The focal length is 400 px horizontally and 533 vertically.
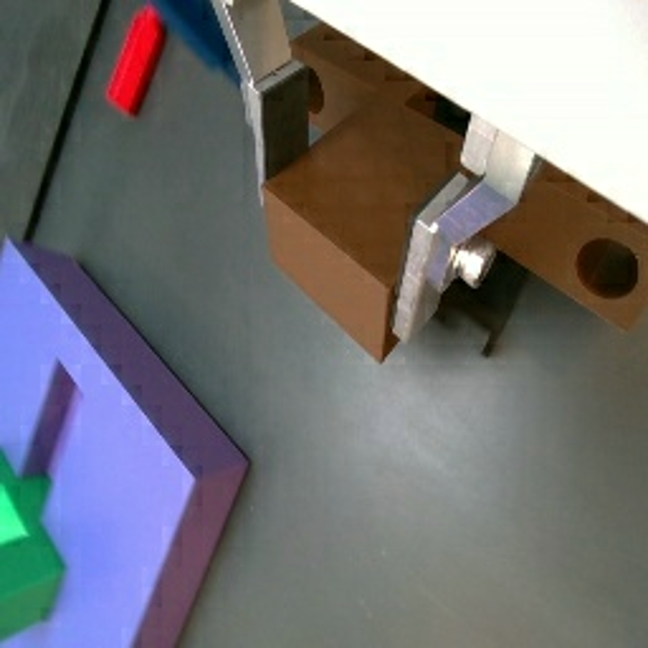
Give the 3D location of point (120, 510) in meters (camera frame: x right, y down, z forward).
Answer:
(-0.116, 0.081, 0.232)

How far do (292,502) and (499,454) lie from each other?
12.1 centimetres

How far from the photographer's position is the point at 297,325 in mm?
251

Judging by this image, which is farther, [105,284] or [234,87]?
[105,284]

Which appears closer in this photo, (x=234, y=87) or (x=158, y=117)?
(x=234, y=87)

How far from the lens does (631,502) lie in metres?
0.173

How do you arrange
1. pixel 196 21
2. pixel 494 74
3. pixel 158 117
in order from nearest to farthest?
pixel 494 74 → pixel 196 21 → pixel 158 117

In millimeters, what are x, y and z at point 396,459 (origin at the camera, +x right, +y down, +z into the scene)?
(44, 55, 219)

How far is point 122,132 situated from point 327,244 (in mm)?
277

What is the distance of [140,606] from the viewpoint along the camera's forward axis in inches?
8.67

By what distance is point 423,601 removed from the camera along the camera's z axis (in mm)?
207

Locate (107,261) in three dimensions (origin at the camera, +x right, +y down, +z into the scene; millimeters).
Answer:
(-178, -41, 335)

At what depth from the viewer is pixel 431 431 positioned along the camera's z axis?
211 millimetres

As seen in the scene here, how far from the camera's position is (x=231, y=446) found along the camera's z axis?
0.257 m

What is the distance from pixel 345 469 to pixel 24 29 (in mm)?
390

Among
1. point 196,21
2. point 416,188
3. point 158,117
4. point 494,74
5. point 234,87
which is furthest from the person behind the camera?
point 158,117

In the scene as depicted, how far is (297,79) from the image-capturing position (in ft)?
0.490

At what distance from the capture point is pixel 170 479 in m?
0.217

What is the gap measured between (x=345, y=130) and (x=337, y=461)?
0.451 feet

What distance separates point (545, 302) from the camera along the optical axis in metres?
0.193

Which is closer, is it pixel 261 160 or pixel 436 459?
pixel 261 160

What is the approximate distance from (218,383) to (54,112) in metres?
0.265

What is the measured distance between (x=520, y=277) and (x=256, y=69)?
14.0 cm
